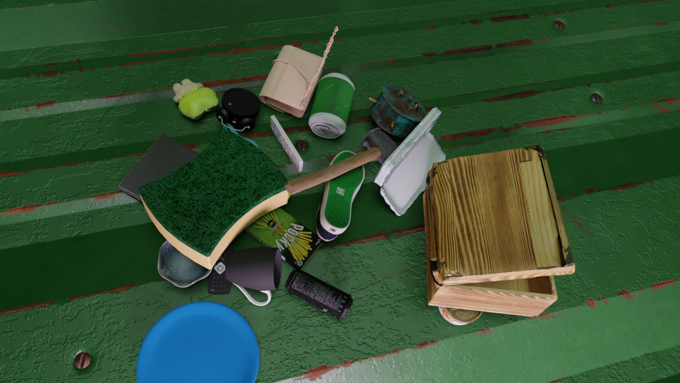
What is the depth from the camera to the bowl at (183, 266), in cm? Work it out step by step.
Edges: (160, 247), (206, 277)
Real size across the view ≈ 11.1 cm
Size in the image = √((206 - 160)² + (277 - 247)²) = 55 px
Focal length ≈ 490 px
Depth = focal length × real size / size in the image = 490 × 11.1 / 55 = 98.9 cm
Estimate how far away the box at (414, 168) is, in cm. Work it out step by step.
Edges: (441, 112), (380, 186)
Real size across the view ≈ 21.3 cm
Size in the image = √((441 - 380)² + (186 - 112)²) = 96 px
Depth = focal length × real size / size in the image = 490 × 21.3 / 96 = 108.7 cm
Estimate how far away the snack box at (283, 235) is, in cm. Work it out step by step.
Edges: (259, 218), (311, 256)
Real size across the view ≈ 13.8 cm
Size in the image = √((311 - 259)² + (256 - 218)²) = 64 px
Depth = focal length × real size / size in the image = 490 × 13.8 / 64 = 105.7 cm
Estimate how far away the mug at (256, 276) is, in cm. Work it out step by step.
Edges: (258, 247), (258, 305)
Real size across the view ≈ 11.8 cm
Size in the image = 305 - 247 = 58 px
Depth = focal length × real size / size in the image = 490 × 11.8 / 58 = 99.7 cm
